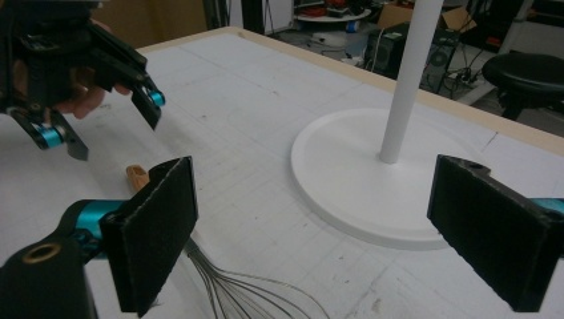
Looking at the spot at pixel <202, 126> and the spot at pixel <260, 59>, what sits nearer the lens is the spot at pixel <202, 126>.
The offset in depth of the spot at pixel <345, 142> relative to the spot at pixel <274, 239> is 8 cm.
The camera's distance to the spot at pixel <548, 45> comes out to 152 cm.
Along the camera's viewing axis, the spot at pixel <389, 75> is 167 cm out.
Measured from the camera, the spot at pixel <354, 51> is 245 cm away.
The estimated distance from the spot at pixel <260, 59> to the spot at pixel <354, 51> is 214 cm.
